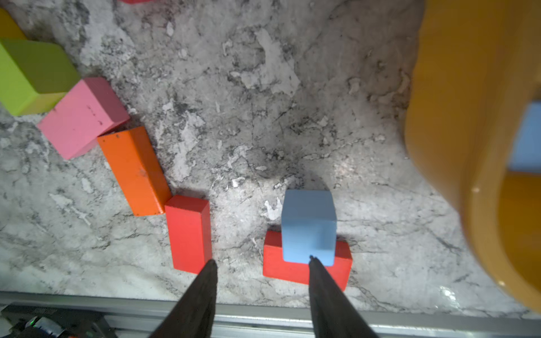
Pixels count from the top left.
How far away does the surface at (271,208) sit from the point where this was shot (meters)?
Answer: 0.138 m
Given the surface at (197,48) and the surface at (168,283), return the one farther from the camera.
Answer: the surface at (168,283)
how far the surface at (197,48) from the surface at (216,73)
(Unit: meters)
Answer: 0.016 m
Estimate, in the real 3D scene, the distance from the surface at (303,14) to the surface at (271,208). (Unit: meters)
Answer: 0.110 m
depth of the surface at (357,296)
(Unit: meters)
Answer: 0.151 m
